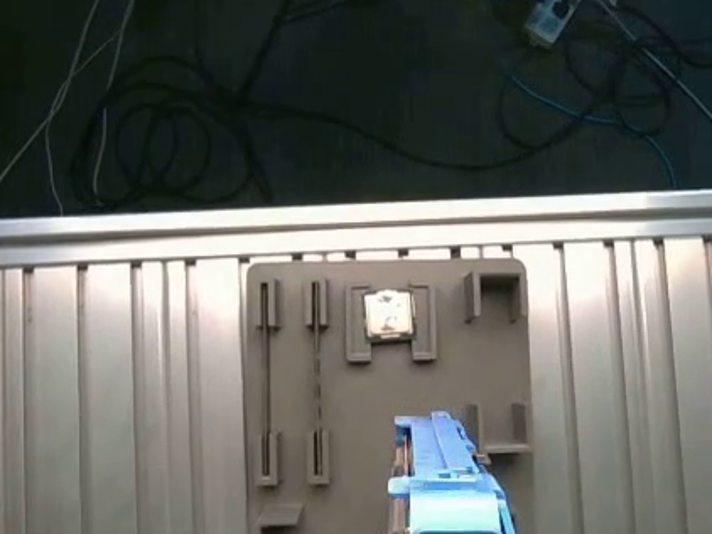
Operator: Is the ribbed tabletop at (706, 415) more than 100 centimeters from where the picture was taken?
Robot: no
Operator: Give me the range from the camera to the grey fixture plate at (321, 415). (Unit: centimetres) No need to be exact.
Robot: Maybe 48 centimeters.
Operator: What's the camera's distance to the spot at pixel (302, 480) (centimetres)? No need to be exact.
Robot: Around 47 centimeters.
